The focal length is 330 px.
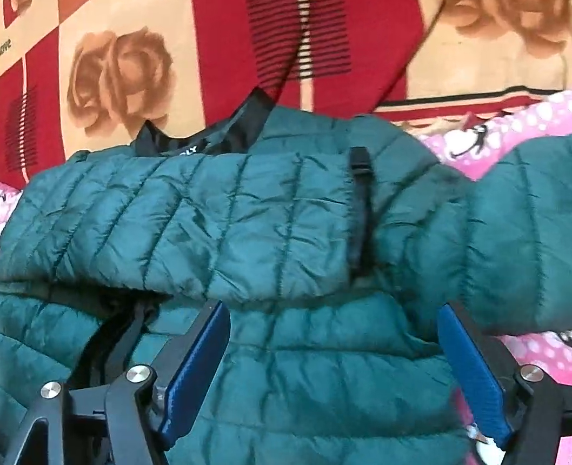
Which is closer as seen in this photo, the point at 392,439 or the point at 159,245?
the point at 392,439

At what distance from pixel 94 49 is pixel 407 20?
411mm

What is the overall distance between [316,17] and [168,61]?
183 millimetres

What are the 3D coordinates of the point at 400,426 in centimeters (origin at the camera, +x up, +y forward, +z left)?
(-9.9, 14.1, -5.5)

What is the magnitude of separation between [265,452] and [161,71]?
399mm

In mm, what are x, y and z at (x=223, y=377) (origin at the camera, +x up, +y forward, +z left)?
(-84, 179, 38)

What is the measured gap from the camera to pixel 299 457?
0.14 metres

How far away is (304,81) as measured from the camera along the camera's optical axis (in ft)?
1.08

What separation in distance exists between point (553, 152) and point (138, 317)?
324mm

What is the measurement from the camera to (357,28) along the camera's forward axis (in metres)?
0.30

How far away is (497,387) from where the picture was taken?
0.06 m

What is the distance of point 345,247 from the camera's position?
0.21 metres

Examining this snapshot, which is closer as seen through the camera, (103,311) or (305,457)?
(305,457)

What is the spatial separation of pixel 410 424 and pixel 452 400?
26 mm

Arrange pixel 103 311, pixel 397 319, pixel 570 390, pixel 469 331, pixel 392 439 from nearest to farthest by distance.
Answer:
pixel 570 390, pixel 469 331, pixel 392 439, pixel 397 319, pixel 103 311

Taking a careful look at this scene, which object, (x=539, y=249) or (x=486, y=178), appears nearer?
(x=539, y=249)

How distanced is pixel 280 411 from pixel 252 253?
0.11m

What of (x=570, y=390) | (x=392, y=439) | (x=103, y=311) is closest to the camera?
(x=570, y=390)

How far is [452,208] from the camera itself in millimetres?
197

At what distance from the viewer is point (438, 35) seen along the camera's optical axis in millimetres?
286

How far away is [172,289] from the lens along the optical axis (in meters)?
0.21

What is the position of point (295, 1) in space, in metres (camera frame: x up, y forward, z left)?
(0.251, 0.300, -0.002)

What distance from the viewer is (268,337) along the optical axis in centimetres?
19.8
